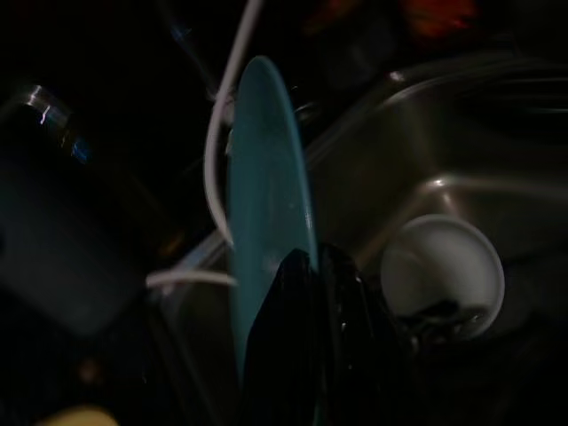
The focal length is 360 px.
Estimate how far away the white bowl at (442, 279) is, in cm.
42.4
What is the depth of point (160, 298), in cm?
42.0
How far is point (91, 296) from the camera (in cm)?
38.6
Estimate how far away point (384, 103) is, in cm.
54.3
